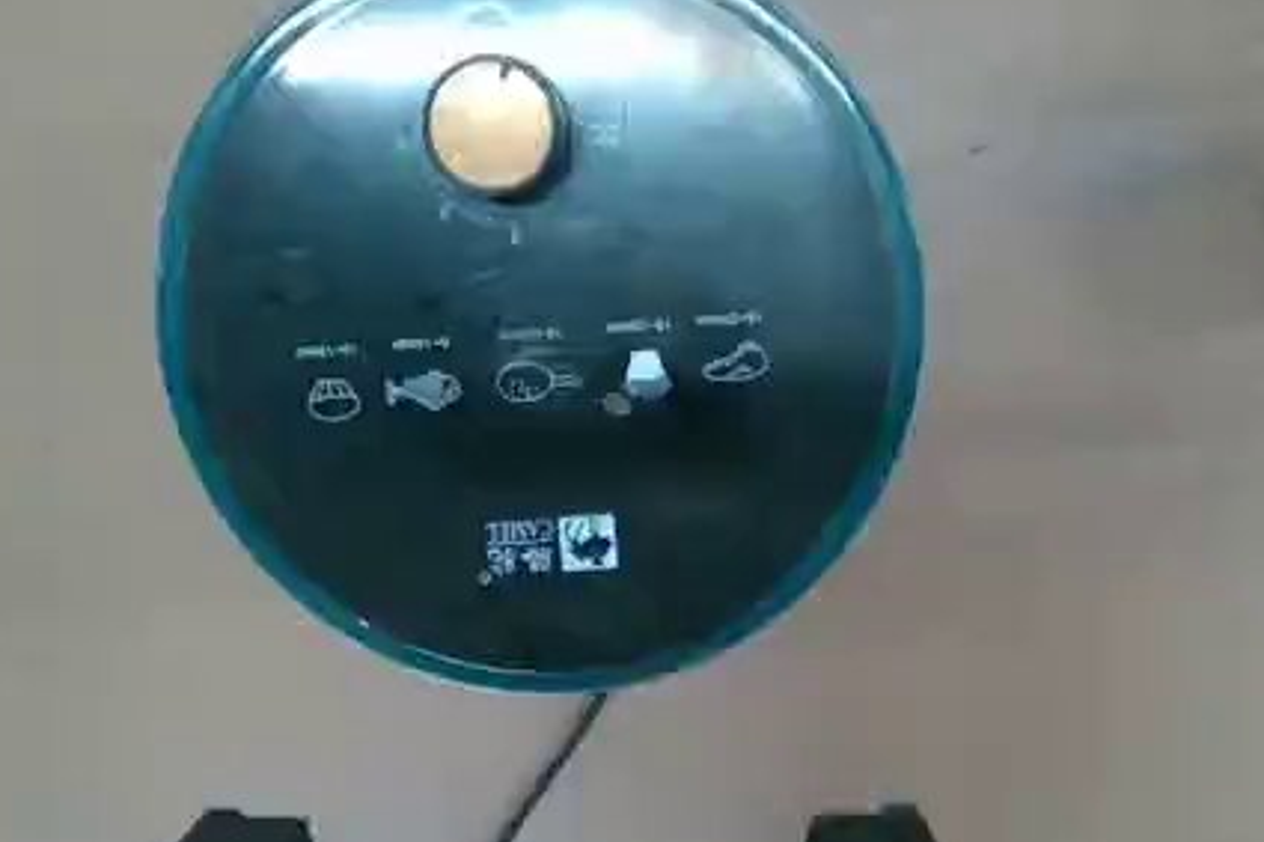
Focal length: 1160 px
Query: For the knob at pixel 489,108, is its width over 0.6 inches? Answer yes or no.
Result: yes
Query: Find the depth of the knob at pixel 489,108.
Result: 0.280 meters
